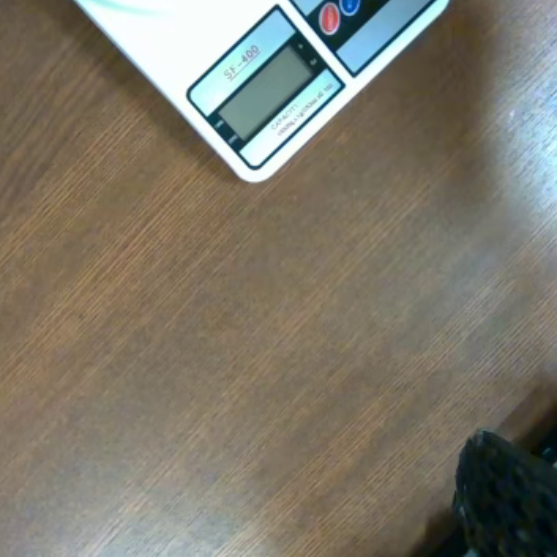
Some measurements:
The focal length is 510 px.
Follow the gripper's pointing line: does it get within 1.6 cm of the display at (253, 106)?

Nope

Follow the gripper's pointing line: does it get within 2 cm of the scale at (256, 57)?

Nope

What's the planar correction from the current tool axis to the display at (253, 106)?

Right: 0.5 in, then up: 1.3 in

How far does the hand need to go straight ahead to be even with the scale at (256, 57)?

8.6 in

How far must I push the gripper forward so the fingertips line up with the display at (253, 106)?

8.4 in

